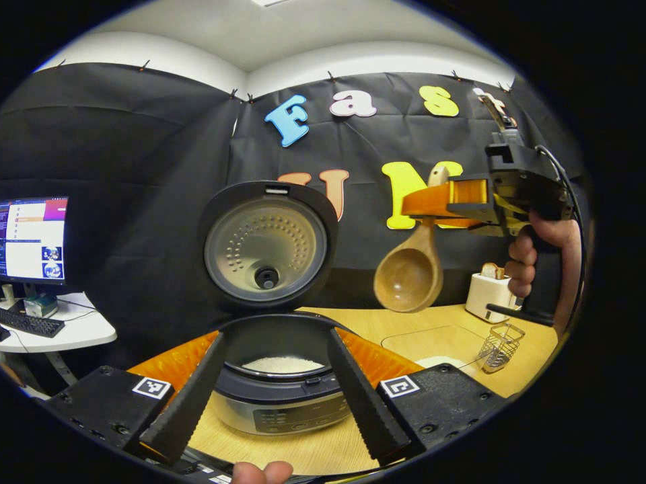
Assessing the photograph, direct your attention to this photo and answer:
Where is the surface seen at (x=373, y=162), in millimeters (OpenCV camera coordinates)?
(211, -354, 784)

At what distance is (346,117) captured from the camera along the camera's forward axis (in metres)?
0.813

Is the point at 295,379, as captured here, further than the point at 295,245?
No

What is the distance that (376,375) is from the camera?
8.4 centimetres

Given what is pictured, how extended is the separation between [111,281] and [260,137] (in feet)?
3.411

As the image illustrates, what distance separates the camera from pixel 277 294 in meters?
0.361

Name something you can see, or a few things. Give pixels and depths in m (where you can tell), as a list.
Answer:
- wooden spoon [410,273]
- rice cooker [276,396]
- bench [431,329]: 0.561 m
- wire chopstick holder [499,346]
- white toaster [487,292]

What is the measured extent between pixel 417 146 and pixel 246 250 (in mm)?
784

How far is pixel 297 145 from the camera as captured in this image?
88.8 cm

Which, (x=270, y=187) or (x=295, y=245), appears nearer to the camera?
(x=270, y=187)

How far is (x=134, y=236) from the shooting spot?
602 mm

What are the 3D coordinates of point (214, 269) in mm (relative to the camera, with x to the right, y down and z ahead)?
(-159, 48, 286)

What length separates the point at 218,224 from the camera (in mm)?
254

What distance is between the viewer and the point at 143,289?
0.625m

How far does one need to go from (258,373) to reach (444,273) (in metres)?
0.755

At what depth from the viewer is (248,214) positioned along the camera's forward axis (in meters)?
0.274

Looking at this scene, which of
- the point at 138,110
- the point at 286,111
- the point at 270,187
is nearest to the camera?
the point at 270,187

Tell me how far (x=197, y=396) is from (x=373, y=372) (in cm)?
8.7
